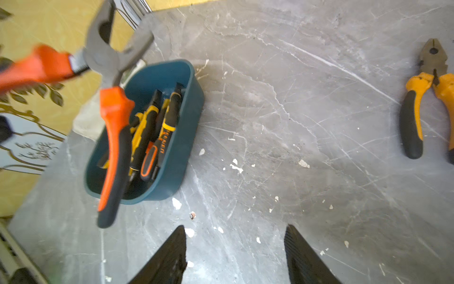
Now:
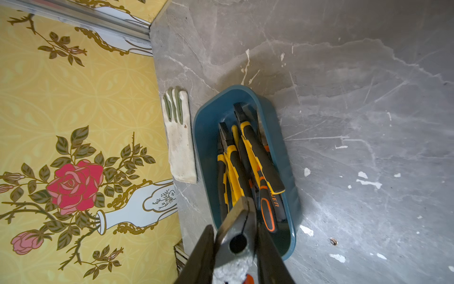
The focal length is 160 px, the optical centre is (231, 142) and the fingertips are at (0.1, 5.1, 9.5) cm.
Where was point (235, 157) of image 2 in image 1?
[152, 116]
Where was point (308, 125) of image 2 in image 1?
[219, 119]
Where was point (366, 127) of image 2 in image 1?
[249, 130]
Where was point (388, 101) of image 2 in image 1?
[265, 119]
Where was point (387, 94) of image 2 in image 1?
[266, 115]
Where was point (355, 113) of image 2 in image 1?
[247, 120]
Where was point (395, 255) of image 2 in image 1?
[229, 229]
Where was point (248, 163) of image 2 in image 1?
[159, 125]
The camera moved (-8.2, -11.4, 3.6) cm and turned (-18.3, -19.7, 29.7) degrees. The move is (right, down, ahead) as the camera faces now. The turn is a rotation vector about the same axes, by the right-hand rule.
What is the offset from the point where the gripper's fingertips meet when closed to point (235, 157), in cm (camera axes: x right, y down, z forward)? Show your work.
Same point in image 1: (152, 116)
Lens distortion: small
With the camera's turn undone = (152, 116) rotated by (18.3, 19.7, -29.7) degrees = (193, 96)
Shift in y = 96 − 157 = -61 px
Pixels from centre = 96 − 142 = -46 px
Depth = (focal length × move down − pixels from centre × move ahead) ÷ shift = (160 × (-11.4) − (-46) × 3.6) ÷ (-61) = (-1824 − (-165.6)) ÷ (-61) = -1658.4 ÷ (-61) = 27.2 cm
Right of the camera ≈ 0.7 cm
Down from the camera ≈ 2.3 cm
Offset = (right, down, depth) − fingertips = (0.7, 2.3, 27.2) − (0.1, 5.1, 9.5) = (0.6, -2.8, 17.7) cm
Would the fingertips close on that exact spot? no
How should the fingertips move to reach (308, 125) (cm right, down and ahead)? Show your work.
Same point in image 1: (219, 119)
Lens distortion: small
With the camera's turn undone = (219, 119) rotated by (18.3, 19.7, -29.7) degrees = (249, 59)
Shift in y = 59 − 125 = -66 px
Pixels from centre = 59 − 142 = -83 px
Depth = (focal length × move down − pixels from centre × move ahead) ÷ shift = (160 × (-11.4) − (-83) × 3.6) ÷ (-66) = (-1824 − (-298.8)) ÷ (-66) = -1525.2 ÷ (-66) = 23.1 cm
Right of the camera = (x − centre x) × depth ÷ focal length = (308 − 231) × 23.1 ÷ 160 = 11.1 cm
Down from the camera = (y − centre y) × depth ÷ focal length = (125 − 142) × 23.1 ÷ 160 = -2.5 cm
Offset = (right, down, depth) − fingertips = (11.1, -2.5, 23.1) − (0.1, 5.1, 9.5) = (11.0, -7.6, 13.6) cm
Would the fingertips close on that exact spot? no
